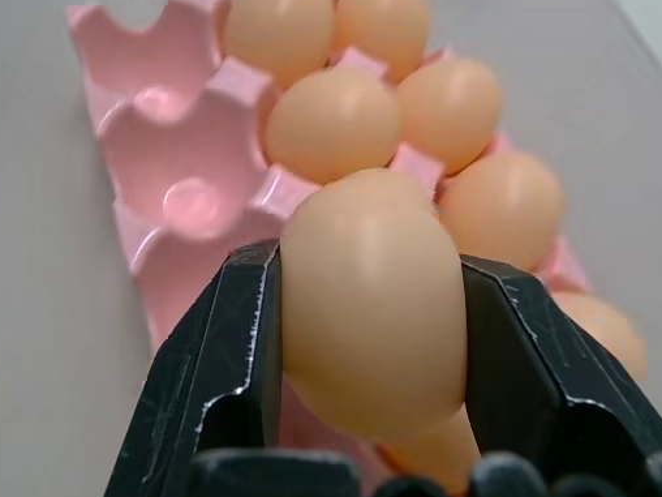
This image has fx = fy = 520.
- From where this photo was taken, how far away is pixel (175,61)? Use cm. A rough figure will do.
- Estimated at 19 centimetres.
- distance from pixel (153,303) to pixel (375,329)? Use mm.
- Estimated: 70 millimetres.
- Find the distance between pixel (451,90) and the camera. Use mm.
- Its depth is about 176 millimetres.
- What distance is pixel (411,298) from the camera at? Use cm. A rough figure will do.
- About 8 centimetres.
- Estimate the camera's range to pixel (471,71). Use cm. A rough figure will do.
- Approximately 18 centimetres.
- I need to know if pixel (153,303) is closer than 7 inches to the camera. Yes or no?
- yes
